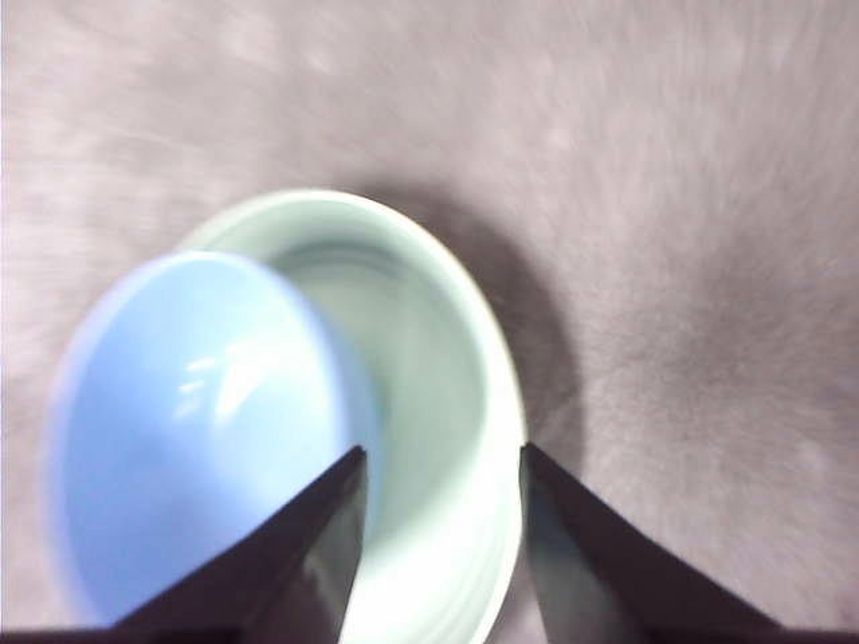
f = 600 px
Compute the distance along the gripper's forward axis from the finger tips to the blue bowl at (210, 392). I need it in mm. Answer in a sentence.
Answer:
Looking down the gripper's axis, the fingertips are behind the blue bowl at (210, 392) by 115 millimetres.
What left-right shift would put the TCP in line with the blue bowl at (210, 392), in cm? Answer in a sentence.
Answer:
To be in line with the blue bowl at (210, 392), the fingertips should slide 9.4 centimetres left.
